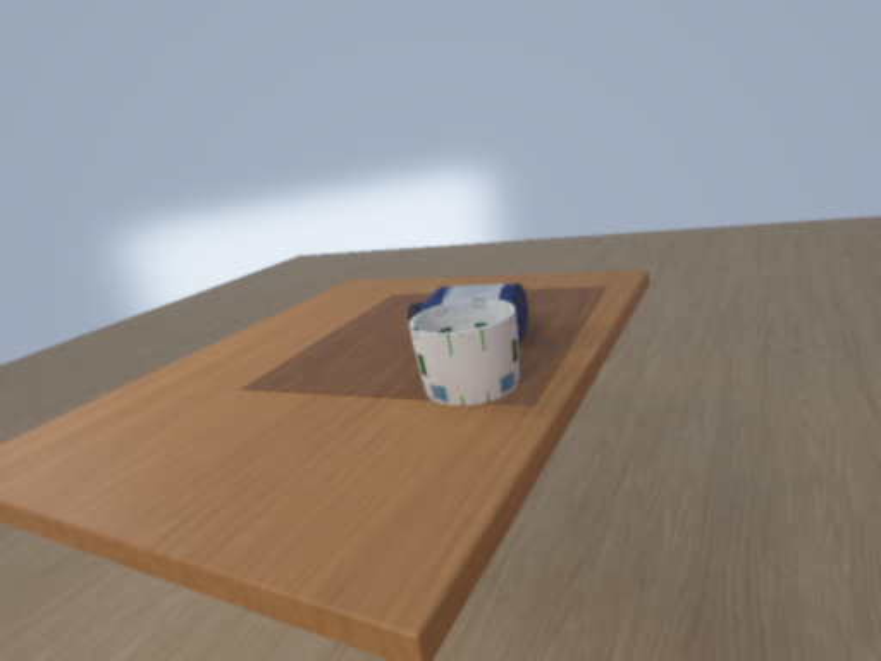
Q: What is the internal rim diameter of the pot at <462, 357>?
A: ~9.9 centimeters.
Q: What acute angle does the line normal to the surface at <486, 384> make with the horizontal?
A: ~5°.
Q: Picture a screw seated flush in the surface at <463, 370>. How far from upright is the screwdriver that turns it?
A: ~86°.
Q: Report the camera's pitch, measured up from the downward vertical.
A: ~72°.
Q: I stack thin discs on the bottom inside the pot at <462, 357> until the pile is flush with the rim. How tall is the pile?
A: ~7.0 centimeters.
